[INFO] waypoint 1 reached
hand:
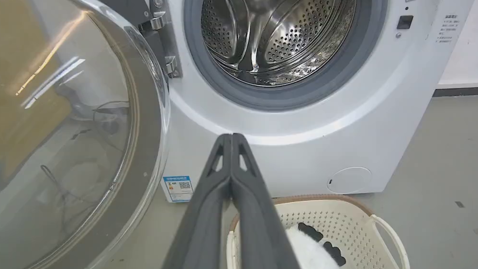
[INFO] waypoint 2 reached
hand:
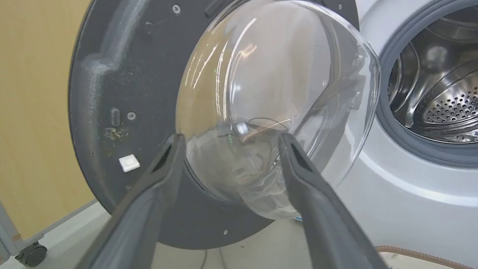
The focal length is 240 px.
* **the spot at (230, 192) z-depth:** 267 mm
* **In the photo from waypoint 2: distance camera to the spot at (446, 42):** 673 mm
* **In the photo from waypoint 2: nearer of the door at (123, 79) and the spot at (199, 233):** the door at (123, 79)
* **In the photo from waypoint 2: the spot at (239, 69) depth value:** 232 mm
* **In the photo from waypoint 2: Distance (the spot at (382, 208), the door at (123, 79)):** 625 mm
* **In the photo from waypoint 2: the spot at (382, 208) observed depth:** 573 mm
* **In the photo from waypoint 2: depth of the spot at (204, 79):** 237 mm
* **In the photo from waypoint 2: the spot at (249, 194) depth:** 259 mm
